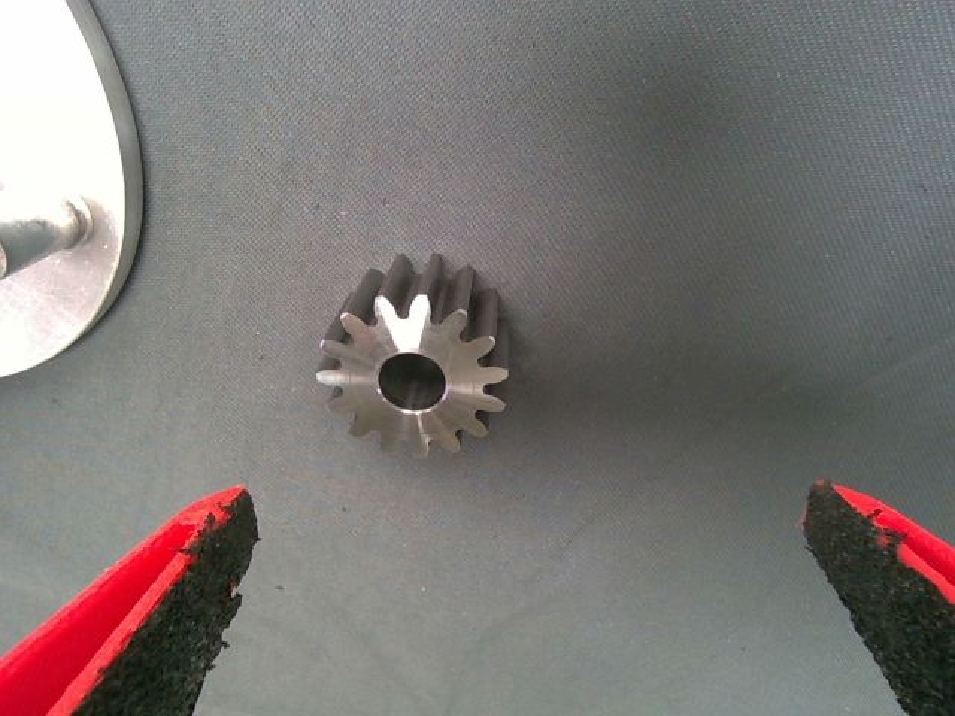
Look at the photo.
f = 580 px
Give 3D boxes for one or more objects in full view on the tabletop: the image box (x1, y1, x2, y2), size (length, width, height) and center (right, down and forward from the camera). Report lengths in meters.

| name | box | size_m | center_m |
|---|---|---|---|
| metal gear | [316, 254, 509, 456] | [0.040, 0.038, 0.025] | [-0.013, -0.002, 0.135] |

